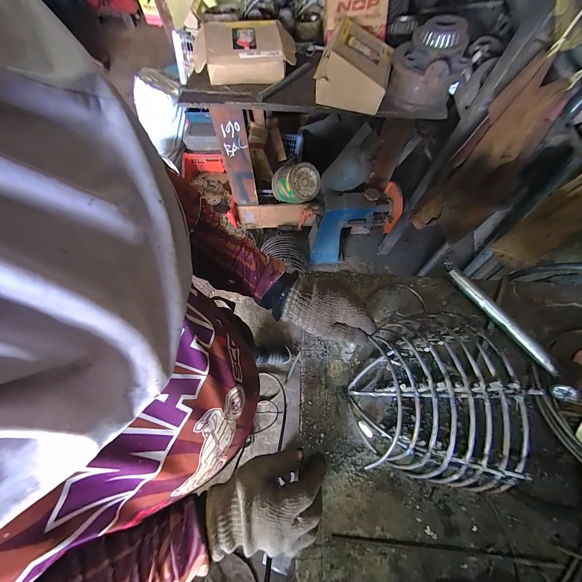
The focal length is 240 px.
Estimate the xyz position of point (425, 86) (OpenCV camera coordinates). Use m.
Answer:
(0.407, -0.619, 0.741)

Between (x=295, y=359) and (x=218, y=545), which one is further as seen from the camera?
(x=295, y=359)

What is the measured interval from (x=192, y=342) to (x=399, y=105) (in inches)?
40.22

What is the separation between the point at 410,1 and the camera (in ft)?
2.933

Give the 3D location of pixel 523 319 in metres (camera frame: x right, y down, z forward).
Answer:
(0.416, 0.051, 0.437)

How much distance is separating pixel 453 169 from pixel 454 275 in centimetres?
54.7

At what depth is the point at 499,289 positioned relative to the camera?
0.450 meters

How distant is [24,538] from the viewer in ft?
0.450

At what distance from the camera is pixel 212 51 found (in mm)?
802

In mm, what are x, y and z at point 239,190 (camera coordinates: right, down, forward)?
(-256, -501, 1214)

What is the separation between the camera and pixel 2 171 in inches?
4.36

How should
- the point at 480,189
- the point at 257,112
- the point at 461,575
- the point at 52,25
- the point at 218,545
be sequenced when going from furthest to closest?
the point at 257,112 → the point at 480,189 → the point at 461,575 → the point at 218,545 → the point at 52,25

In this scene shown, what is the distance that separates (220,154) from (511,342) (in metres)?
1.527

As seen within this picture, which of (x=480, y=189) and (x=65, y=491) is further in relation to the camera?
(x=480, y=189)

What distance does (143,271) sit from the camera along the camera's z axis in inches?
7.16

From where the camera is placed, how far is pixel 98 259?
155mm

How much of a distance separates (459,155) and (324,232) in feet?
2.099

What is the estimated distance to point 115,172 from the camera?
0.165 m

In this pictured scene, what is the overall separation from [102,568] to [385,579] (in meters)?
0.328

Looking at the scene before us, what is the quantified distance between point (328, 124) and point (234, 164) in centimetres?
69.3

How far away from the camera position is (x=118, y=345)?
158mm

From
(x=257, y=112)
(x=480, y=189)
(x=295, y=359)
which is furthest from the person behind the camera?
(x=257, y=112)

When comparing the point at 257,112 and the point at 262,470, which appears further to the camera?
the point at 257,112
